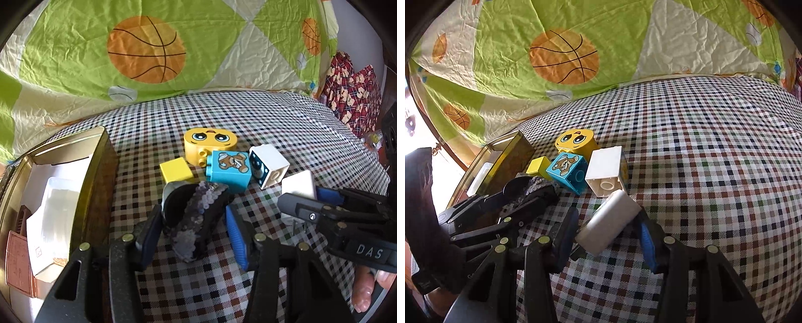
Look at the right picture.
The white rounded charger located at (609, 222) lies at roughly 9.5 cm from the camera.
The small yellow brick located at (538, 166) lies at roughly 18.0 cm from the camera.
The white brick located at (607, 170) lies at roughly 13.1 cm from the camera.
